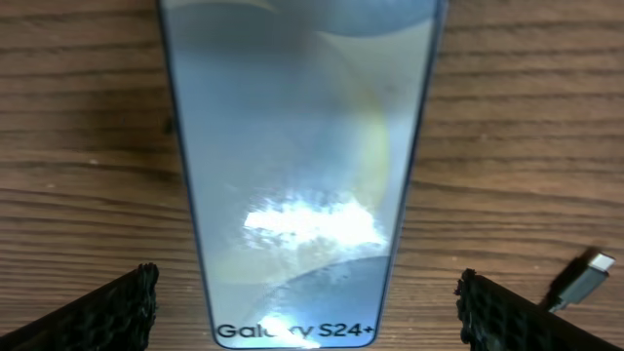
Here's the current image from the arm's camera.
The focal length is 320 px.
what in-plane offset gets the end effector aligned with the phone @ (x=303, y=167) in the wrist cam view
Left 0.1 inches, up 1.1 inches.

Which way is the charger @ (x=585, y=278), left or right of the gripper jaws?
Right.

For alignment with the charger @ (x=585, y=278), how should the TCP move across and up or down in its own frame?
Right 4.8 inches, down 1.2 inches.

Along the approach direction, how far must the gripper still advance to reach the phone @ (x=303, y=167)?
1.0 inches.

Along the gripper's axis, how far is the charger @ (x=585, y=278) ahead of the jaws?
1.4 inches.

